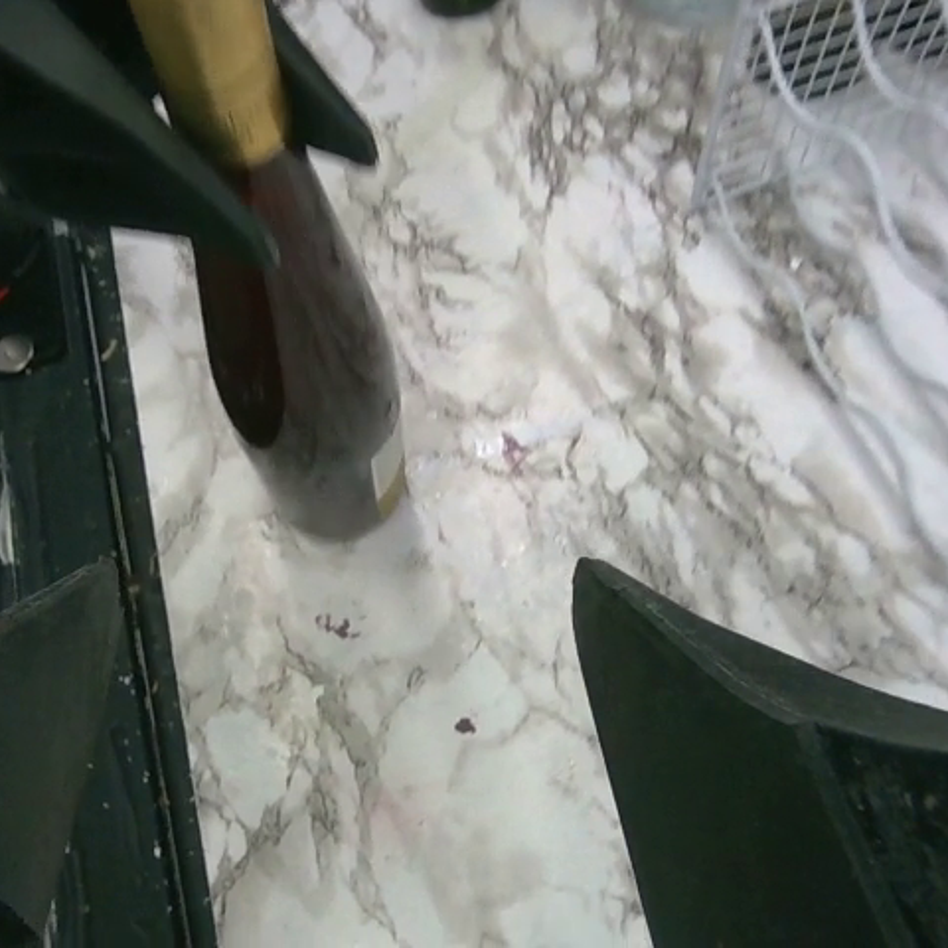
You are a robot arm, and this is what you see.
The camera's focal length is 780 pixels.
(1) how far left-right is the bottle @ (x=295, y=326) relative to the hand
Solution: 0.017 m to the left.
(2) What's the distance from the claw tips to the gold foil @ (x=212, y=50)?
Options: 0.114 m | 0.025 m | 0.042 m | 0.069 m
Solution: 0.114 m
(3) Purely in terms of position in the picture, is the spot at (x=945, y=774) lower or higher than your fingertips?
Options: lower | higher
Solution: lower
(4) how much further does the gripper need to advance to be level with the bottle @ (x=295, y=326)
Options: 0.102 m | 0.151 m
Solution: 0.102 m
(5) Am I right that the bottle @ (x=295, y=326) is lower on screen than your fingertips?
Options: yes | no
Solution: no
